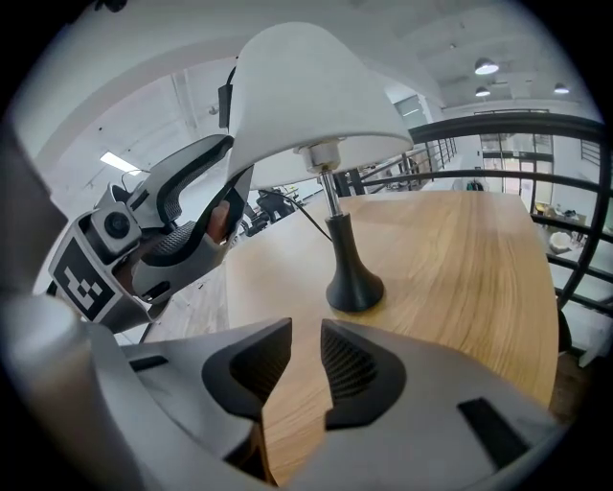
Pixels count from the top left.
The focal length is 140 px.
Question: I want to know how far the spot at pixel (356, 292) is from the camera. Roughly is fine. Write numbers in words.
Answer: twenty-two centimetres

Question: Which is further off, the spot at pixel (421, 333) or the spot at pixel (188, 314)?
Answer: the spot at pixel (188, 314)

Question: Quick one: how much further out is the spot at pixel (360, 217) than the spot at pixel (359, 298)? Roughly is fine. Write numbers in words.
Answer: thirty-three centimetres

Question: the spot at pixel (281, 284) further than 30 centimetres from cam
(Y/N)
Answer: Y

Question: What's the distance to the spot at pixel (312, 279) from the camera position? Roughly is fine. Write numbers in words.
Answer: thirty-four centimetres

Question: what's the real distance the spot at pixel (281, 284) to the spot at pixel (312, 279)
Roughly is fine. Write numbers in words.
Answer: nine centimetres

